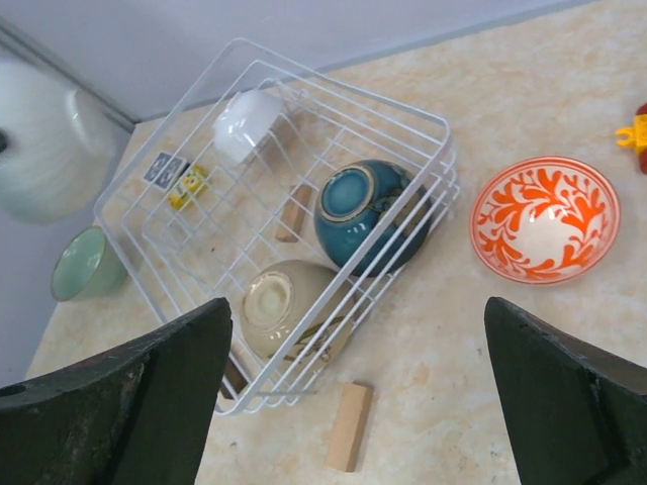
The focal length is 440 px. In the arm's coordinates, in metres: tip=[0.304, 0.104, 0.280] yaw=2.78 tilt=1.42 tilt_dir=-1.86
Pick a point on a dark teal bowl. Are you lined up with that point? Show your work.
Dark teal bowl: pixel (361, 191)
Spot straight below the gripper: (511, 419)
Error right in the picture: about -0.084 m
Error up in the picture: about 0.191 m
Picture right, in the arm's axes = (cos(yaw), sin(yaw)) = (cos(2.78), sin(2.78)) = (-0.935, 0.354)
Picture up, in the arm's axes = (-sin(yaw), cos(yaw)) = (-0.354, -0.935)
Move = error right * picture right + error up * picture up = -0.084 * (-0.935, 0.354) + 0.191 * (-0.354, -0.935) = (0.011, -0.208) m
New position = tip + move = (0.304, 0.104) + (0.011, -0.208) = (0.315, -0.104) m
Distance to move = sqrt(0.011^2 + (-0.208)^2) = 0.208 m
Lined up (within 0.02 m)? 0.208 >= 0.02, so no
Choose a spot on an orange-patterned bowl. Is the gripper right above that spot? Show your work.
Orange-patterned bowl: pixel (546, 216)
Spot straight below the gripper: (511, 419)
Error right in the picture: about 0.064 m
Error up in the picture: about 0.164 m
Picture right, in the arm's axes = (cos(yaw), sin(yaw)) = (cos(2.78), sin(2.78)) = (-0.935, 0.354)
Picture up, in the arm's axes = (-sin(yaw), cos(yaw)) = (-0.354, -0.935)
Move = error right * picture right + error up * picture up = 0.064 * (-0.935, 0.354) + 0.164 * (-0.354, -0.935) = (-0.118, -0.131) m
New position = tip + move = (0.304, 0.104) + (-0.118, -0.131) = (0.186, -0.027) m
Distance to move = sqrt((-0.118)^2 + (-0.131)^2) = 0.176 m
Lined up (within 0.02 m)? 0.176 >= 0.02, so no
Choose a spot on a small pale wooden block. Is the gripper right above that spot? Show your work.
Small pale wooden block: pixel (292, 212)
Spot straight below the gripper: (511, 419)
Error right in the picture: about -0.222 m
Error up in the picture: about 0.258 m
Picture right, in the arm's axes = (cos(yaw), sin(yaw)) = (cos(2.78), sin(2.78)) = (-0.935, 0.354)
Picture up, in the arm's axes = (-sin(yaw), cos(yaw)) = (-0.354, -0.935)
Move = error right * picture right + error up * picture up = -0.222 * (-0.935, 0.354) + 0.258 * (-0.354, -0.935) = (0.116, -0.320) m
New position = tip + move = (0.304, 0.104) + (0.116, -0.320) = (0.420, -0.216) m
Distance to move = sqrt(0.116^2 + (-0.320)^2) = 0.340 m
Lined up (within 0.02 m)? 0.340 >= 0.02, so no
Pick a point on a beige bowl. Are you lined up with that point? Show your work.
Beige bowl: pixel (287, 287)
Spot straight below the gripper: (511, 419)
Error right in the picture: about -0.168 m
Error up in the picture: about 0.117 m
Picture right, in the arm's axes = (cos(yaw), sin(yaw)) = (cos(2.78), sin(2.78)) = (-0.935, 0.354)
Picture up, in the arm's axes = (-sin(yaw), cos(yaw)) = (-0.354, -0.935)
Move = error right * picture right + error up * picture up = -0.168 * (-0.935, 0.354) + 0.117 * (-0.354, -0.935) = (0.116, -0.169) m
New position = tip + move = (0.304, 0.104) + (0.116, -0.169) = (0.420, -0.065) m
Distance to move = sqrt(0.116^2 + (-0.169)^2) = 0.205 m
Lined up (within 0.02 m)? 0.205 >= 0.02, so no
